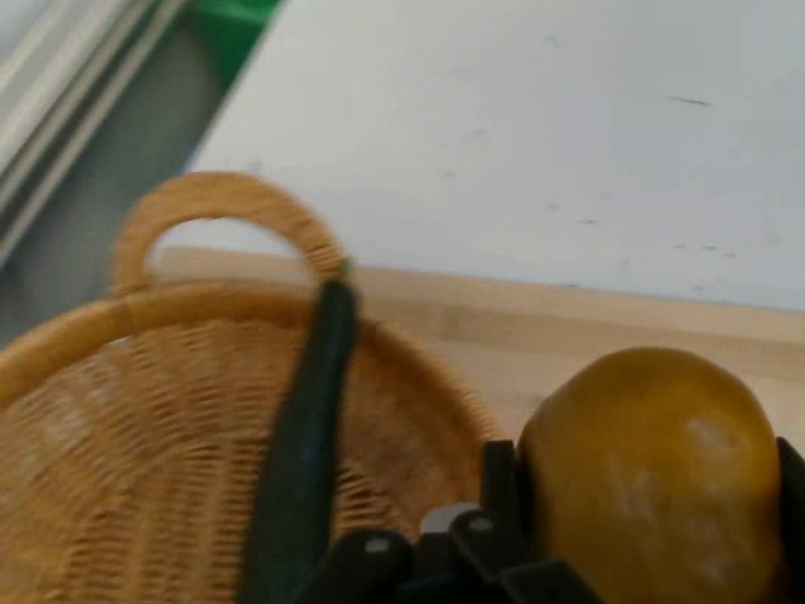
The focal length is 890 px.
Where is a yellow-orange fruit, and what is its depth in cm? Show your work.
Location: (654, 485)
Edges: (534, 491), (779, 480)
Span in pixels = sqrt((779 - 534)**2 + (491 - 480)**2) = 245 px
Physical span ~ 4.4 cm
Depth = focal length * physical span / span in pixels = 890 * 4.4 / 245 = 16.0 cm
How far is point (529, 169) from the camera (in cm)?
56.8
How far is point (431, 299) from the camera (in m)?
0.495
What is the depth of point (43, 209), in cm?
72.1
